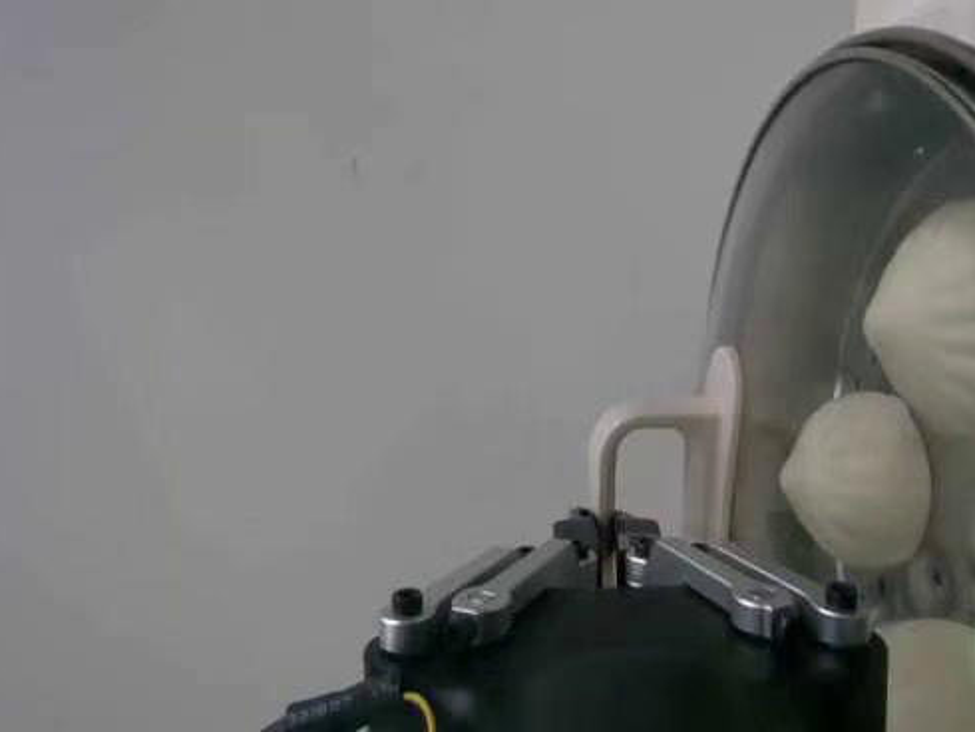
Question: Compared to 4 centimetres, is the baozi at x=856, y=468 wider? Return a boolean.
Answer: true

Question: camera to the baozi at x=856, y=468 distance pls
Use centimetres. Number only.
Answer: 26.5

